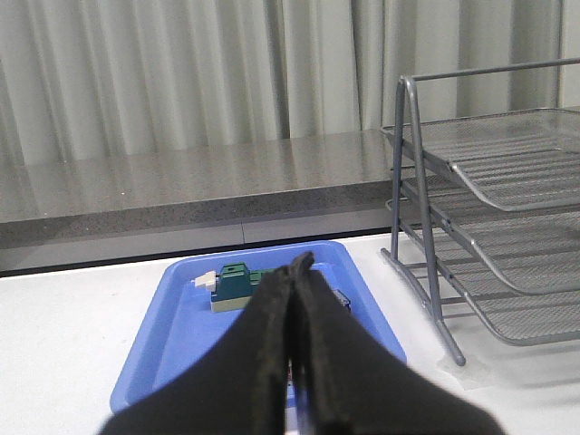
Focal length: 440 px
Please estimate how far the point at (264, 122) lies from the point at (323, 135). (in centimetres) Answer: Around 18 centimetres, point to point.
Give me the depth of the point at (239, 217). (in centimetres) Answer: 75 centimetres, roughly.
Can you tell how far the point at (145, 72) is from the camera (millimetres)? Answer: Estimated at 1272 millimetres.
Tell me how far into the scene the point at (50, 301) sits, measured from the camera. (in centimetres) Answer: It's 65 centimetres away.
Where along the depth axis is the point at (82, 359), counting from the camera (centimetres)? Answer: It's about 50 centimetres away.
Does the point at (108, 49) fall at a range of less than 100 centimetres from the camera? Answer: No.
